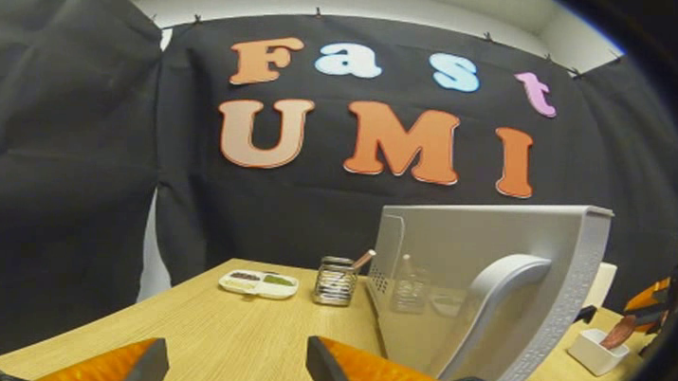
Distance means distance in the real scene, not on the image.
- dist pixel (302, 198) to pixel (345, 122): 31.4 cm
- farther from lens, pixel (345, 122) or pixel (391, 225): pixel (345, 122)
- measured depth of pixel (44, 39): 43.2 cm
